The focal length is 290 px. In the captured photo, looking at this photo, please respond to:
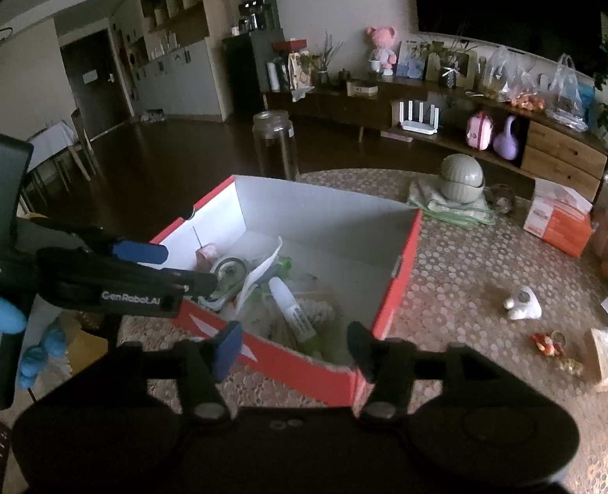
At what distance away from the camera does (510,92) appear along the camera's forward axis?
42.94 inches

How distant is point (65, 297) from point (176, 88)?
12.542 feet

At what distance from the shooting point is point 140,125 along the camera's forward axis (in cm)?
384.1

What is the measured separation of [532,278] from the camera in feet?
1.117

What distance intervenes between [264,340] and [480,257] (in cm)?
35.6

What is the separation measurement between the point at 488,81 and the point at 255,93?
187.8cm

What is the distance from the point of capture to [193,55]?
2.460 metres

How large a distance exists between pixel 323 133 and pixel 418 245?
1941 millimetres

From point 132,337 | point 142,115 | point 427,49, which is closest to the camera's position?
point 132,337

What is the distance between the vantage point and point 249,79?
222.6 cm

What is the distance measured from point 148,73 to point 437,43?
12.568 feet

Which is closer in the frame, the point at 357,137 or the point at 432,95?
the point at 432,95

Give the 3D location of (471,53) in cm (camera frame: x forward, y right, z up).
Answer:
(126.6, 103.2, 120.1)

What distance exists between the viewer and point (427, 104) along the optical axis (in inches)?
62.78

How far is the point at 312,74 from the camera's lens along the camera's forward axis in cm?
208.1

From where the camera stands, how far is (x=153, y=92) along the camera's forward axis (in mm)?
3388

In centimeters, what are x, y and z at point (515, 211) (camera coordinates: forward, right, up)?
(45.7, 41.4, 7.4)

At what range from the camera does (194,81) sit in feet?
8.860

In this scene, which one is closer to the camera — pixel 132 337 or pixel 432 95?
pixel 132 337

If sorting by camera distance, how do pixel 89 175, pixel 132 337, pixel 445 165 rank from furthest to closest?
pixel 89 175 → pixel 445 165 → pixel 132 337

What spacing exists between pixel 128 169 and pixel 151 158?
0.838ft

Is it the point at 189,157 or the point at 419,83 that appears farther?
the point at 189,157

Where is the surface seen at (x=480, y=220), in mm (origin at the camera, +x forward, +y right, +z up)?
(443, 312, 50)
